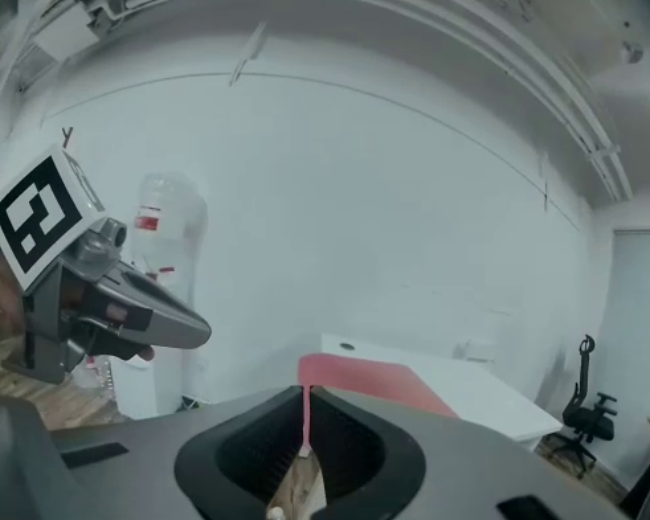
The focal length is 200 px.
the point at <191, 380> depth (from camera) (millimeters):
895
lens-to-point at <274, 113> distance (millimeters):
976
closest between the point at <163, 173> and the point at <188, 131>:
point at <163, 173>
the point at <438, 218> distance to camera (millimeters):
1078
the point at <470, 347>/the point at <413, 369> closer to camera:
point at <413, 369>
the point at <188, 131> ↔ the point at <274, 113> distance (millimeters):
499
